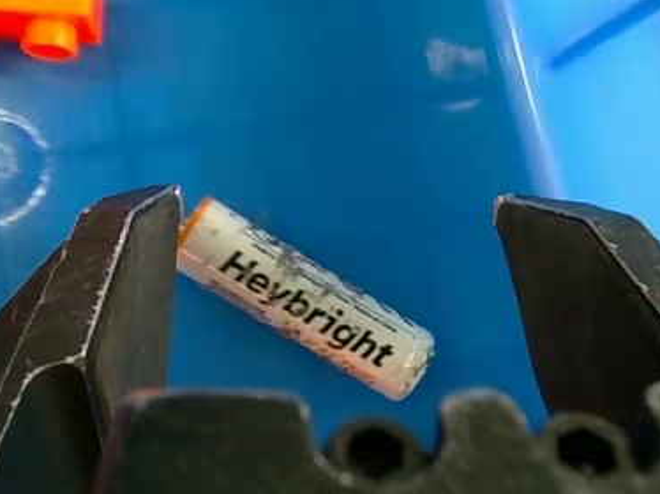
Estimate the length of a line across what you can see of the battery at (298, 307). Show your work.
Actual span ~ 1.3 cm
Opposite edges: (283, 332), (322, 269)
Span in pixels = sqrt((322 - 283)**2 + (332 - 269)**2) = 74 px
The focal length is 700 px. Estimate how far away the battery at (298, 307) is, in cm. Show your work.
Distance = focal length * actual span / span in pixels = 700 * 1.3 / 74 = 12.3 cm
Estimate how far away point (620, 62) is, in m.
0.103
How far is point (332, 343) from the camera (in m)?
0.121
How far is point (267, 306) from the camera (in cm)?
12.1
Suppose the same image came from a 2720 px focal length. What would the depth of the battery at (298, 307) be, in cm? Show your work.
Distance = focal length * actual span / span in pixels = 2720 * 1.3 / 74 = 47.8 cm
